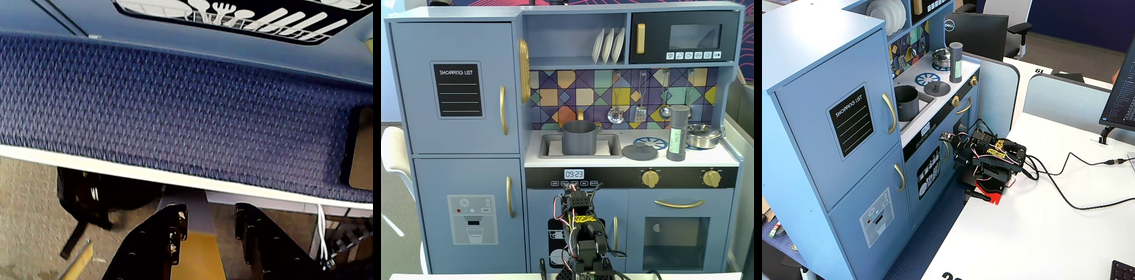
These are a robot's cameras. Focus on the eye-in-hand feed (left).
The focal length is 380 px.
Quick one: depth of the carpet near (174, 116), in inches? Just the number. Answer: 13
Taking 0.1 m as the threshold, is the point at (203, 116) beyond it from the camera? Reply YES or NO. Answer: YES
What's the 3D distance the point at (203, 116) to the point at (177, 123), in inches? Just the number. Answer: 1
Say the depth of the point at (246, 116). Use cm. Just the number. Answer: 32
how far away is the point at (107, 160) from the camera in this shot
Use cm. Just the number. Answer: 33
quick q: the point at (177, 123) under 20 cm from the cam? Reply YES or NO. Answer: NO
